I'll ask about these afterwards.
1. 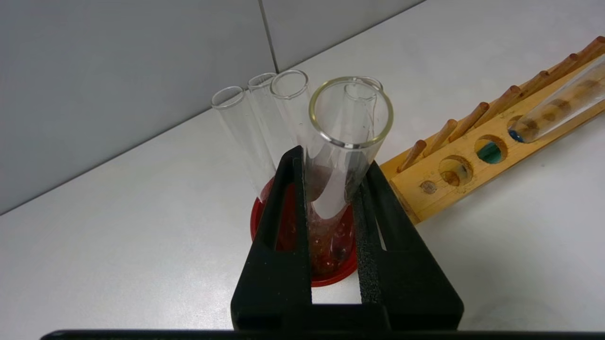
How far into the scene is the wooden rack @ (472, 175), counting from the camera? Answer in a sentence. From where the picture was taken, the wooden rack @ (472, 175) is about 20.4 cm away.
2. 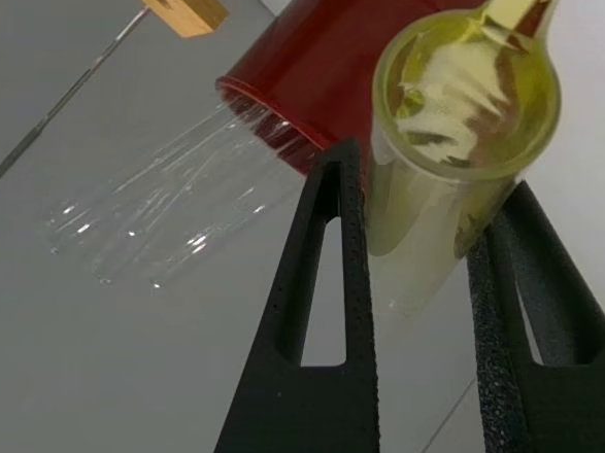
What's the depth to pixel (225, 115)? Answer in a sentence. The depth of pixel (225, 115) is 44.1 cm.
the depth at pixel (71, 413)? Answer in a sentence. The distance between the lens and pixel (71, 413) is 45.1 cm.
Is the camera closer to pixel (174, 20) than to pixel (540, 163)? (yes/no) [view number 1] Yes
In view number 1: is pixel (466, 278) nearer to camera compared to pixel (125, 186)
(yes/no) Yes
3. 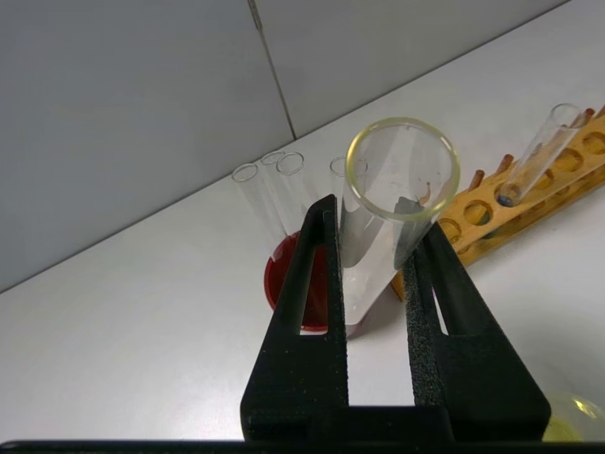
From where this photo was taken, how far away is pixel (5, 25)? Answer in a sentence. The estimated depth of pixel (5, 25) from the camera is 25.8 cm.
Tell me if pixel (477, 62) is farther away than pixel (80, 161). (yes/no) Yes
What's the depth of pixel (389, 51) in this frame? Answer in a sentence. From the look of it, pixel (389, 51) is 41.8 cm from the camera.
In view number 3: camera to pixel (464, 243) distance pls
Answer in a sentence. Looking through the camera, pixel (464, 243) is about 30.0 cm away.
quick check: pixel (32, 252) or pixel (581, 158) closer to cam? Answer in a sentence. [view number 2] From the camera's viewpoint, the closer of pixel (32, 252) and pixel (581, 158) is pixel (581, 158).
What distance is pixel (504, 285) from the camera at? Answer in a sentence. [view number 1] The image puts pixel (504, 285) at a depth of 25.7 cm.
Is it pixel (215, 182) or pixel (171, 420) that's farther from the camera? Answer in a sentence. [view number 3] Of the two, pixel (215, 182) and pixel (171, 420), the farther is pixel (215, 182).
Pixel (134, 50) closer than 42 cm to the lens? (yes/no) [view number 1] Yes
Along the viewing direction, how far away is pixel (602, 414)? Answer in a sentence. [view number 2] The distance from the camera to pixel (602, 414) is 7.3 cm.
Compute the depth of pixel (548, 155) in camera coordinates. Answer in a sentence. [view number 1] Pixel (548, 155) lies at roughly 29.4 cm from the camera.
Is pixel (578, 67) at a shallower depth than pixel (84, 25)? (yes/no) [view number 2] Yes
